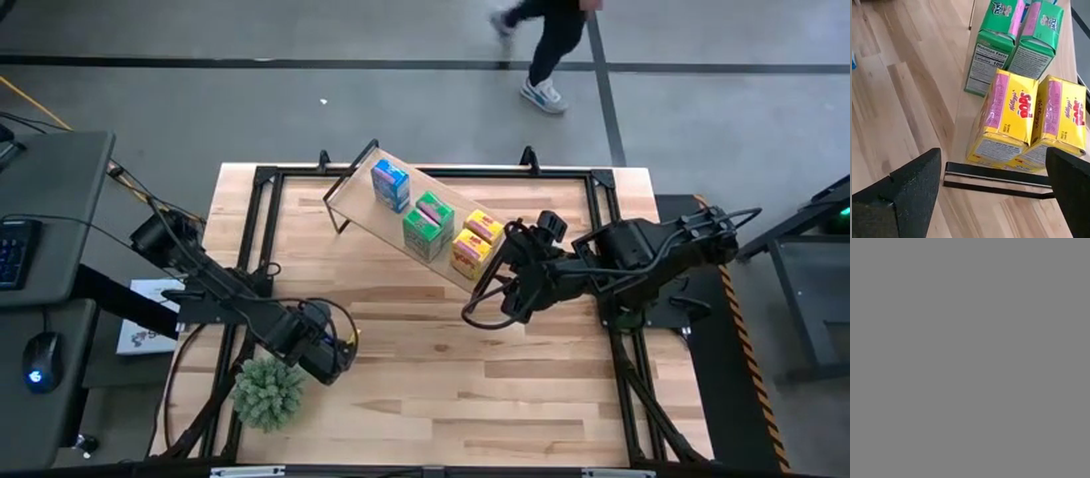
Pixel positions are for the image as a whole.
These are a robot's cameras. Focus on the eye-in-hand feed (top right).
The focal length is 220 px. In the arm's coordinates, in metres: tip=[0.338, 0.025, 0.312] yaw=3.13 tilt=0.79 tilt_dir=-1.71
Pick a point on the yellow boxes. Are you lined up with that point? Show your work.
Yellow boxes: at (1028, 126)
Spot straight below the gripper: (959, 199)
Gap right in the picture ≈ 0.041 m
Gap up in the picture ≈ 0.041 m
Picture right, in the arm's axes = (cos(yaw), sin(yaw)) = (cos(3.13), sin(3.13)) = (-1.000, 0.012)
Picture up, in the arm's axes = (-sin(yaw), cos(yaw)) = (-0.012, -1.000)
Move = gap right × picture right + gap up × picture up = 0.041 × (-1.000, 0.012) + 0.041 × (-0.012, -1.000) = (-0.041, -0.041) m
Goal = tip + move = (0.338, 0.025) + (-0.041, -0.041) = (0.297, -0.016) m
Length of the move = √((-0.041)² + (-0.041)²) = 0.058 m
Lined up (within 0.02 m)? 0.058 ≥ 0.02, so no
